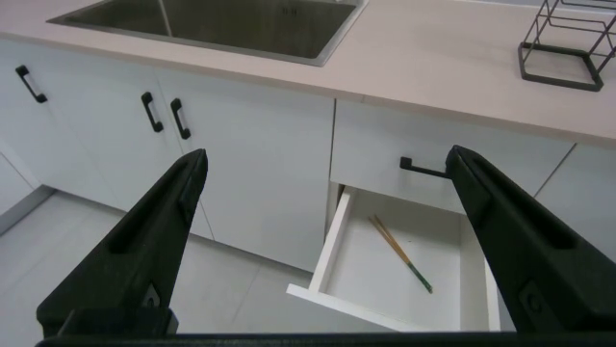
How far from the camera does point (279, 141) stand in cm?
65.5

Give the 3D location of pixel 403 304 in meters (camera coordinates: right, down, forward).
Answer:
(0.211, 0.273, 0.689)

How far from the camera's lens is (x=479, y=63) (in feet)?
1.98

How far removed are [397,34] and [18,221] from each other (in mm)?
1481

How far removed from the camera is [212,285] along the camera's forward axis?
3.418 feet

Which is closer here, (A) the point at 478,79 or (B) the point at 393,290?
(A) the point at 478,79

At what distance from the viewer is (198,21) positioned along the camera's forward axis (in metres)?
1.00

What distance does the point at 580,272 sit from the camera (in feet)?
0.24

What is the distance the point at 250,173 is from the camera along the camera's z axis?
2.483ft

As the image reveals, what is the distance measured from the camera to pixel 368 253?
2.518ft

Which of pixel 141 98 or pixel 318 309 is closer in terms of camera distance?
pixel 318 309

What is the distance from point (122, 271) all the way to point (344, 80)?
0.52m

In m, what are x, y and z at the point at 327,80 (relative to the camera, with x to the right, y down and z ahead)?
(0.034, -0.173, 0.542)

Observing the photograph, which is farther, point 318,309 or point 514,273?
point 318,309

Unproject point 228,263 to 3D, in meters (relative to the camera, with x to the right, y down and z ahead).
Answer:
(-0.278, 0.290, 1.089)

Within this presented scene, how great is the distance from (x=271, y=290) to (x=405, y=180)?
63.1cm

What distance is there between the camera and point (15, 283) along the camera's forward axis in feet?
3.43

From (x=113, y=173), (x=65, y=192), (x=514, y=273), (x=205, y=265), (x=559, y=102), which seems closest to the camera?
(x=514, y=273)

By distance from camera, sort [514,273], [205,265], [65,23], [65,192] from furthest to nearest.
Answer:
[65,192] → [205,265] → [65,23] → [514,273]

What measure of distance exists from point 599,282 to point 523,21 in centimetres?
94.9

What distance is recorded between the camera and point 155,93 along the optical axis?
0.68 metres

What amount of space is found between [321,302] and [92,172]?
2.939 feet

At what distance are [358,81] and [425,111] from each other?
0.12m
